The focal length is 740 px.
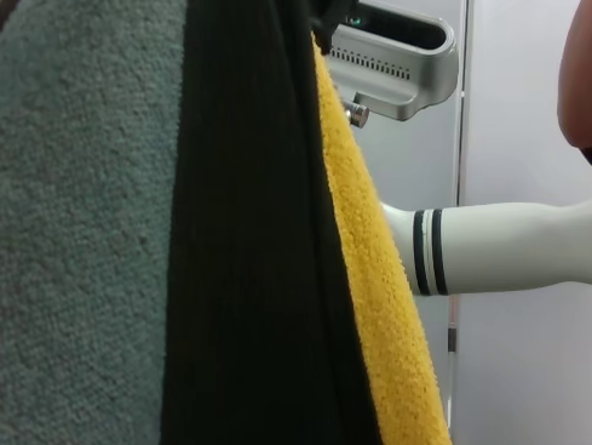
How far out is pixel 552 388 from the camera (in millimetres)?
1232

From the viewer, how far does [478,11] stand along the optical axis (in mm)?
1362

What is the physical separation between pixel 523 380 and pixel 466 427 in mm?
126

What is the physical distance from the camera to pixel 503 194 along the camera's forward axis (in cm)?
128.1

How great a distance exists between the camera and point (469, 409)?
1.27 metres

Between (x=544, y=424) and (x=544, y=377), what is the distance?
0.253 feet

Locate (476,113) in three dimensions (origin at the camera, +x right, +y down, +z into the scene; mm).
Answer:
(319, -193, 1322)

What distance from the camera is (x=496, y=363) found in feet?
4.14

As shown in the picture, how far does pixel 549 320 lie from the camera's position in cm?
124.7

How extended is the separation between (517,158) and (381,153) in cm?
23.3

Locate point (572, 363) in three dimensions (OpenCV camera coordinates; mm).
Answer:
(456, 233, 1230)

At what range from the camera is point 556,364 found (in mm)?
1237

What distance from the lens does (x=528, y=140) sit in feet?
4.22

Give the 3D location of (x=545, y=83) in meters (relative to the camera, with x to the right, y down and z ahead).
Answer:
(0.429, -0.239, 1.294)

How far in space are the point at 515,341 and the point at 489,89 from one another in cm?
44.3

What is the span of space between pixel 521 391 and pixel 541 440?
85mm

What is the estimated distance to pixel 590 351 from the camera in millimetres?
1227
